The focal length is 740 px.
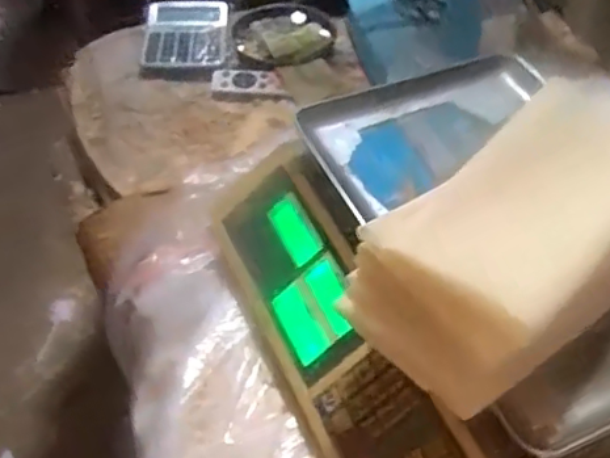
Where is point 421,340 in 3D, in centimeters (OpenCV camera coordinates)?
(7.1, 6.8, 45.3)

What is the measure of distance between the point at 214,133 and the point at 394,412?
1.467 ft

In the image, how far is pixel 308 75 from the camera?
2.902 ft

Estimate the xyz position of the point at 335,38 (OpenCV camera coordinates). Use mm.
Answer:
(39, -243, 939)

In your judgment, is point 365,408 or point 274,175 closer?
point 365,408

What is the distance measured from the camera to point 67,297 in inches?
50.61

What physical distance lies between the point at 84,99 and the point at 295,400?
536 mm

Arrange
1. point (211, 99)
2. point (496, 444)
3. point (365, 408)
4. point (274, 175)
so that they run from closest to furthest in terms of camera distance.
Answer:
point (496, 444) < point (365, 408) < point (274, 175) < point (211, 99)

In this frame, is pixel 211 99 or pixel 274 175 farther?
pixel 211 99

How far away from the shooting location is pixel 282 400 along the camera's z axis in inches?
22.17

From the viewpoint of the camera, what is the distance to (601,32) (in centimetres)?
101.5

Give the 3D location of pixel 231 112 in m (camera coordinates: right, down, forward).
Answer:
(-0.086, -0.136, 0.862)

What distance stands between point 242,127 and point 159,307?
278 mm

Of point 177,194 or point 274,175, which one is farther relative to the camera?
point 177,194

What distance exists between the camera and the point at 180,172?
29.55 inches

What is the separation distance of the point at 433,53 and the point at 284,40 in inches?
7.52

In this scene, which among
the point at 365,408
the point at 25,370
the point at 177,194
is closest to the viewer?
the point at 365,408

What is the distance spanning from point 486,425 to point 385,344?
3.05 inches

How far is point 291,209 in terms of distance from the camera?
60.8 centimetres

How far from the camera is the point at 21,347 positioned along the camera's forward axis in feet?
3.80

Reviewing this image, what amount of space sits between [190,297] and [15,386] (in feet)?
2.03

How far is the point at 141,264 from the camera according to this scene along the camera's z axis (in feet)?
2.21

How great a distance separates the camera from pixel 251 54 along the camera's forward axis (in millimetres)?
919
